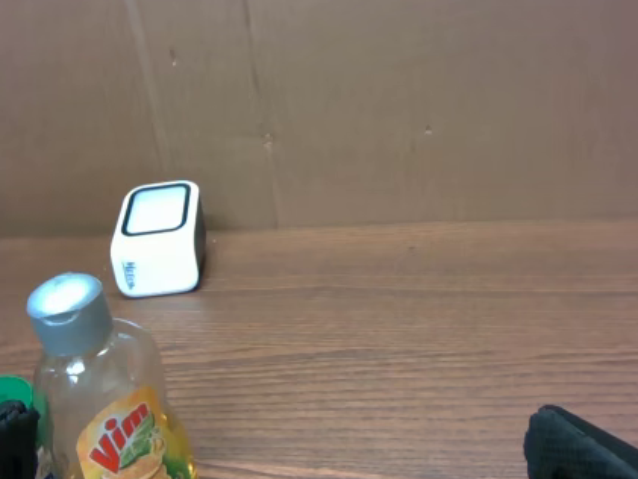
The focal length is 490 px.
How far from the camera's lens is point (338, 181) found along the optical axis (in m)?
0.61

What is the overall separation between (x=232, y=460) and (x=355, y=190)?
379mm

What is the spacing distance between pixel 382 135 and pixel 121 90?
32.8 centimetres

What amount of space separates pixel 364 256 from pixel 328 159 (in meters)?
0.13

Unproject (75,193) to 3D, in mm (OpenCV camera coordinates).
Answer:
(-347, -66, 679)

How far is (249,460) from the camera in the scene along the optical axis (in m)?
0.32

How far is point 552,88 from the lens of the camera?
536mm

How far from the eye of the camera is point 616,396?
0.34 m

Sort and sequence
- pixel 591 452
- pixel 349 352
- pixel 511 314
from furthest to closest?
pixel 511 314 → pixel 349 352 → pixel 591 452

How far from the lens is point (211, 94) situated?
0.59 m

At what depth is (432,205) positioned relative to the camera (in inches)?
24.04

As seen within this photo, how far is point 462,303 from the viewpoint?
45.5 centimetres

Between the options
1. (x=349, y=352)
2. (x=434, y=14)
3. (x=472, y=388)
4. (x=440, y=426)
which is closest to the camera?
(x=440, y=426)

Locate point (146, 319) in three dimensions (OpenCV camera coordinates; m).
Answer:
(-0.173, 0.079, 0.480)

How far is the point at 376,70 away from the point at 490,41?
0.393 feet

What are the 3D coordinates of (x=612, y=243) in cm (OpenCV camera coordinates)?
(30.8, 0.4, 53.0)

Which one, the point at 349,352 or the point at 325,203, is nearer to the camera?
the point at 349,352

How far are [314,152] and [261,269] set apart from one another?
159 millimetres

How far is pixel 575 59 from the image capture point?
52.2 centimetres

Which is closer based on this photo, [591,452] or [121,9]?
[591,452]

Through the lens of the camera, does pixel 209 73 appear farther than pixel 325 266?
Yes

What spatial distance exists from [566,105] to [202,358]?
0.46 metres

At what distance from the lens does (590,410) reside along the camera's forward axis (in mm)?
329
